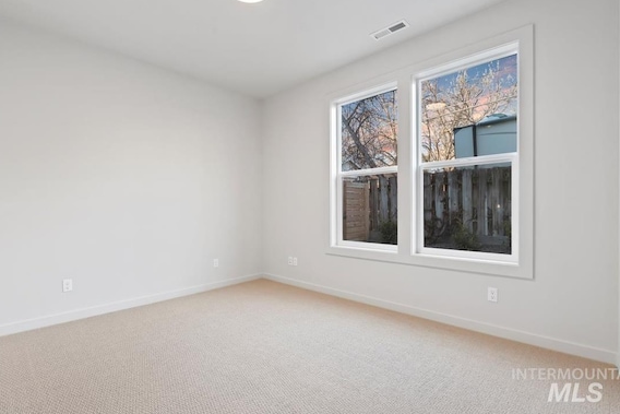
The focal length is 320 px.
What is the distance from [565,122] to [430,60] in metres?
1.28

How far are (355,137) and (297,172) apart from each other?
3.11 feet

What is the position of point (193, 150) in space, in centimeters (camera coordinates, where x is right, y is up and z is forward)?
(-153, 75, 414)

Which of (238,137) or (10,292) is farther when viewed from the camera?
(238,137)

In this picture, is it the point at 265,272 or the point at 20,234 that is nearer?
the point at 20,234

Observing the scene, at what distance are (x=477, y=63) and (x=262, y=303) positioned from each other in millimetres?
3290

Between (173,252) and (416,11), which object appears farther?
(173,252)

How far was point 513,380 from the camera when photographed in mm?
2107

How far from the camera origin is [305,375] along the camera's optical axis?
2.16 m

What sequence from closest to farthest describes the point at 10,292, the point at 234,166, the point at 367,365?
1. the point at 367,365
2. the point at 10,292
3. the point at 234,166

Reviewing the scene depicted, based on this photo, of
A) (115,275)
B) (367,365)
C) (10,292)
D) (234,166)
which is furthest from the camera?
(234,166)

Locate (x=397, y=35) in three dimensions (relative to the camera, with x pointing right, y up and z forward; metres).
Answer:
(0.86, 1.70, 3.19)

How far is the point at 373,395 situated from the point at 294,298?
6.69ft

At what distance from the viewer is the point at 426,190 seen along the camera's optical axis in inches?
133

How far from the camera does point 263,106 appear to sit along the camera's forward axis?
497 cm

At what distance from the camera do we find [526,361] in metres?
2.36

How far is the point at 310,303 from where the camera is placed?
372 cm

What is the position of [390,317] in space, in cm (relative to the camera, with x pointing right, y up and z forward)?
(79, -110, 326)

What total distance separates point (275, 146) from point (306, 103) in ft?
2.67

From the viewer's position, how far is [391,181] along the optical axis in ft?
12.0

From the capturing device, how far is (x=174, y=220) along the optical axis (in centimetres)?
394

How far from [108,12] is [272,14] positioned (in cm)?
142

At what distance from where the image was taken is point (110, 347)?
2.51 m
